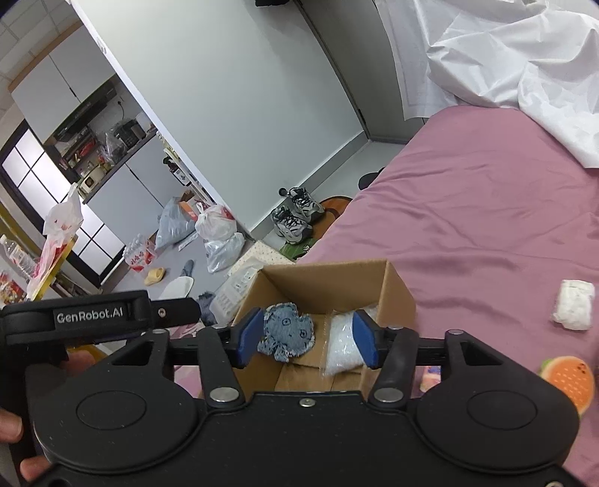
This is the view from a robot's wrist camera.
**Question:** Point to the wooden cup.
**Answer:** I can't tell, because I don't see any wooden cup.

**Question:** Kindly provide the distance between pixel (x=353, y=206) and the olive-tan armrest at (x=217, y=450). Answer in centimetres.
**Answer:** I'd need a view that shows the olive-tan armrest, and this one doesn't.

**Question:** So how far away from us is pixel (x=288, y=296) in this picture? Answer in centimetres.
**Answer:** 33 cm

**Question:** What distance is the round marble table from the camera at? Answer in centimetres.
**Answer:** No round marble table in view, so I can't say.

**Question:** How far is pixel (x=479, y=362) from me, looking through this camera? Answer in centimetres.
**Answer:** 7 cm

**Question:** Measure the straight-line distance from the open cardboard box at (x=403, y=296) to pixel (x=255, y=130). Answer in centimetres.
**Answer:** 119 cm

**Question:** Where in the image do you see a blue denim soft toy, and how far from the camera (in centimetres)?
**Answer:** (x=287, y=332), 30 cm

